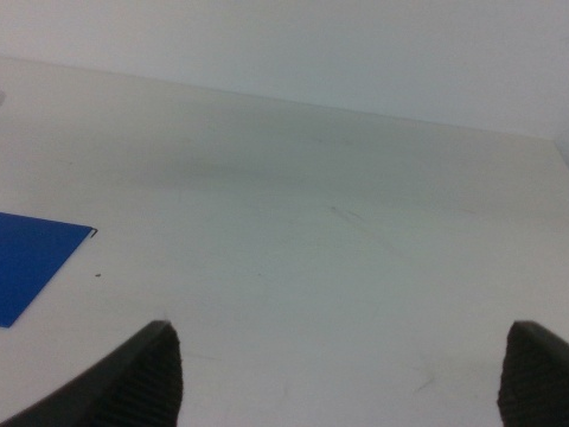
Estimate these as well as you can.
**Can you tell how far the spot at (368,210) is from the camera?**
0.456 m

**How far is it from the spot at (523,163) over to the spot at (173,23)?**
0.422 m

**Depth of the spot at (115,108) from the viewer?**
0.590 m

**which is deeper the spot at (523,163) or the spot at (326,403)**
The spot at (523,163)

**distance camera the spot at (288,57)**
0.626 m

**how far the spot at (368,210) from the spot at (56,107)**
0.351 m

**How far away from the viewer does the spot at (173,23) sit?**
0.628 m

